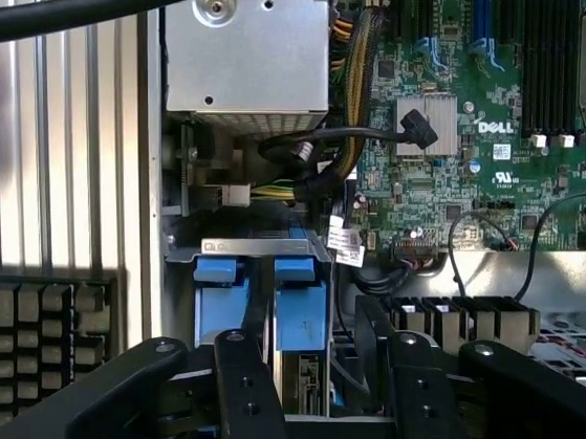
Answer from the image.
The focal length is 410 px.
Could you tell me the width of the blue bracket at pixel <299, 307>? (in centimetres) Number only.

2.1

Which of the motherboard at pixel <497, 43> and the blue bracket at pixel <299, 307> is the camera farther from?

motherboard

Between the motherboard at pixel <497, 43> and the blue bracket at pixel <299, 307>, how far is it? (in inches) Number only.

10.1

